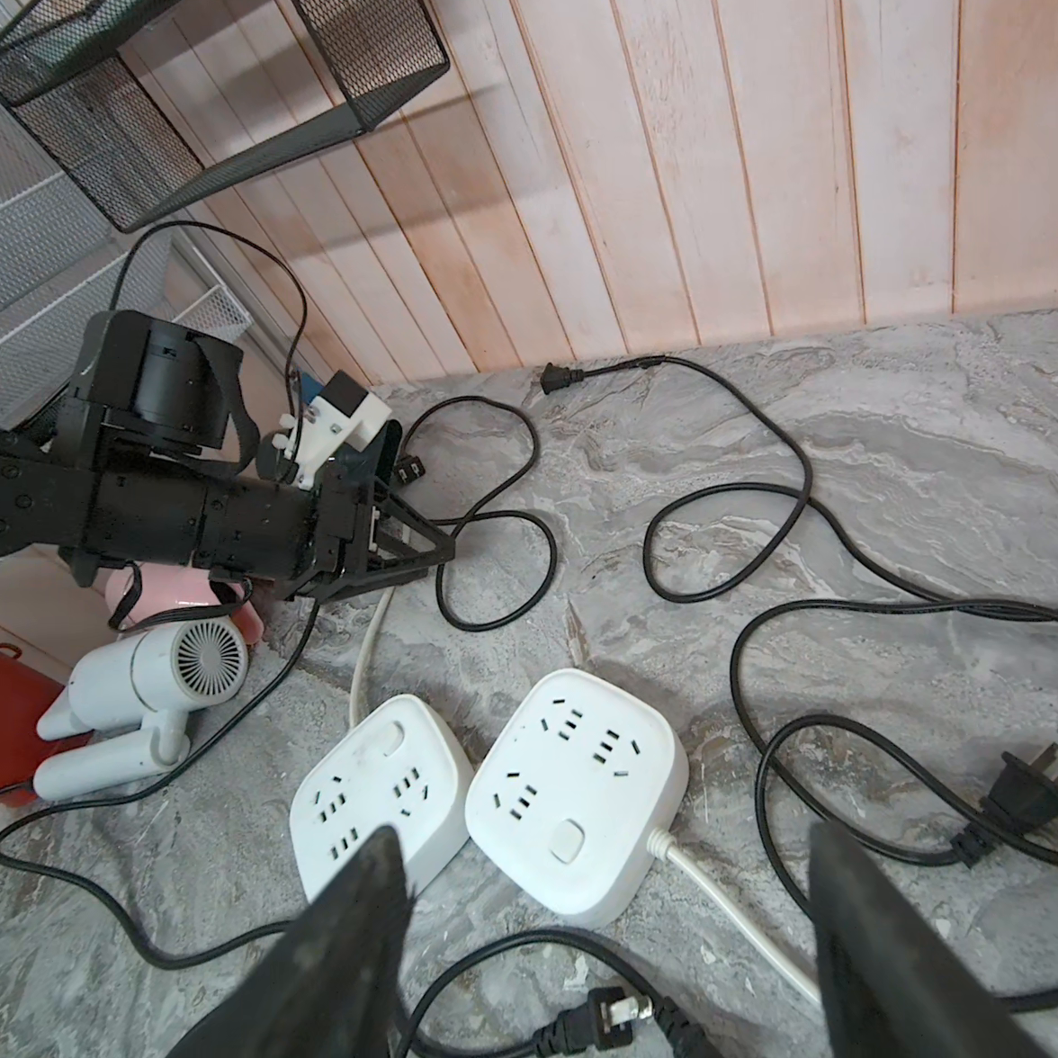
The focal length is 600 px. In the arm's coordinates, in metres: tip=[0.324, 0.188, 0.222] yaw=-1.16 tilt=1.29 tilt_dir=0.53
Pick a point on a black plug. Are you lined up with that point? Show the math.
Black plug: pixel (595, 1023)
Where the gripper would land if lowered straight down: (822, 1055)
Error right in the picture ≈ -0.085 m
Error up in the picture ≈ 0.010 m
Picture right, in the arm's axes = (cos(yaw), sin(yaw)) = (cos(-1.16), sin(-1.16)) = (0.399, -0.917)
Picture up, in the arm's axes = (-sin(yaw), cos(yaw)) = (0.917, 0.399)
Move = error right × picture right + error up × picture up = -0.085 × (0.399, -0.917) + 0.010 × (0.917, 0.399) = (-0.025, 0.082) m
Goal = tip + move = (0.324, 0.188) + (-0.025, 0.082) = (0.299, 0.270) m
Distance to move = √((-0.025)² + 0.082²) = 0.086 m
Lined up (within 0.02 m)? 0.086 ≥ 0.02, so no
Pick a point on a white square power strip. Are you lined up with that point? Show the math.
White square power strip: pixel (583, 775)
Where the gripper would land if lowered straight down: (822, 1055)
Error right in the picture ≈ -0.089 m
Error up in the picture ≈ 0.101 m
Picture right, in the arm's axes = (cos(yaw), sin(yaw)) = (cos(-1.16), sin(-1.16)) = (0.399, -0.917)
Picture up, in the arm's axes = (-sin(yaw), cos(yaw)) = (0.917, 0.399)
Move = error right × picture right + error up × picture up = -0.089 × (0.399, -0.917) + 0.101 × (0.917, 0.399) = (0.057, 0.122) m
Goal = tip + move = (0.324, 0.188) + (0.057, 0.122) = (0.381, 0.310) m
Distance to move = √(0.057² + 0.122²) = 0.135 m
Lined up (within 0.02 m)? 0.135 ≥ 0.02, so no
